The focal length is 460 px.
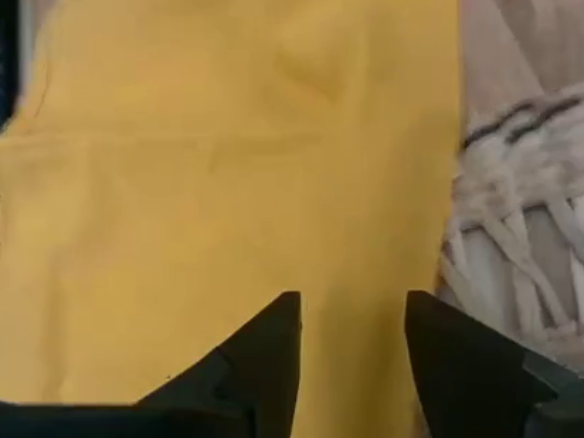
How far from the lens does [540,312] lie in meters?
0.118

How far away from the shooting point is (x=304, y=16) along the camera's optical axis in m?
0.172

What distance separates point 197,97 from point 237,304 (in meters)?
0.088

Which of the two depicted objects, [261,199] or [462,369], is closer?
[462,369]

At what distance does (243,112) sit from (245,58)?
2.3 centimetres

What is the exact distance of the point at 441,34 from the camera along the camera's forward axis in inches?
5.90

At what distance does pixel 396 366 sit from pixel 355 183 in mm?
57

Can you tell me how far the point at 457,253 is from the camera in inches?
5.18

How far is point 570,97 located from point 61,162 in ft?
0.665

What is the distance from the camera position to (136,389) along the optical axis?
16.9 centimetres

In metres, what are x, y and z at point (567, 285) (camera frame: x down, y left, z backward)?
(0.017, -0.072, -0.117)

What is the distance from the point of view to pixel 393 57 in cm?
15.3

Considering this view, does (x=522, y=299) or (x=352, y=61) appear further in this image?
(x=352, y=61)

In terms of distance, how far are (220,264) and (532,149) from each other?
108 millimetres

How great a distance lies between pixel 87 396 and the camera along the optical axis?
178 mm

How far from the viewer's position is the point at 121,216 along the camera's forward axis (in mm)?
194

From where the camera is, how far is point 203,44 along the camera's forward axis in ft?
0.645

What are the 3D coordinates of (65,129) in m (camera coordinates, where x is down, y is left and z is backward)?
(-0.042, 0.106, -0.220)

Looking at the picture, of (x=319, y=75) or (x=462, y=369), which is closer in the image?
(x=462, y=369)

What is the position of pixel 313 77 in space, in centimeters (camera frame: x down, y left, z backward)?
(-5.1, -0.8, -16.5)

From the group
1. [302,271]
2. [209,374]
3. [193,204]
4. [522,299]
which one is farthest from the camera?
[193,204]

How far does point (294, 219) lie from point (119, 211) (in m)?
0.082

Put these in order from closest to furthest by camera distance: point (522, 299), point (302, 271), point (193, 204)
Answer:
point (522, 299)
point (302, 271)
point (193, 204)
